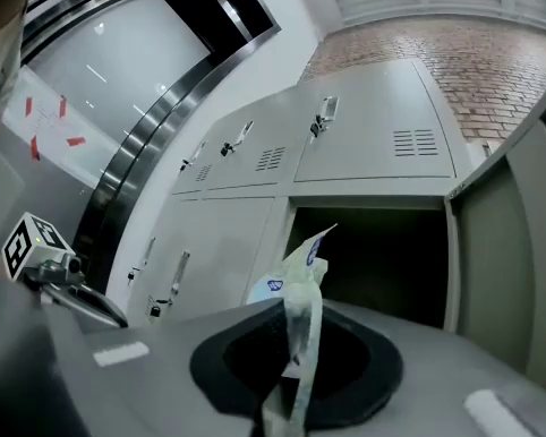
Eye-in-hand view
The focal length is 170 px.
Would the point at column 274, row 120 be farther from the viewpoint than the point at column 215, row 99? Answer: No
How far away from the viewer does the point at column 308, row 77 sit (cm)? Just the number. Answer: 141.8
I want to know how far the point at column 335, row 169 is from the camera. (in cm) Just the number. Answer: 26.6
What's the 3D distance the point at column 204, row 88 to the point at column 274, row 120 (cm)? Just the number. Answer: 62.7
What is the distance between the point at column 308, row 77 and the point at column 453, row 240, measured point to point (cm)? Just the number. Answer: 195.8
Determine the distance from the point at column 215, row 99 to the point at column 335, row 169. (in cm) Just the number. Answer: 91.5
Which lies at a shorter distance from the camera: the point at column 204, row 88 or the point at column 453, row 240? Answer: point at column 453, row 240
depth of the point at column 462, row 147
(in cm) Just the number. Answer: 14.6
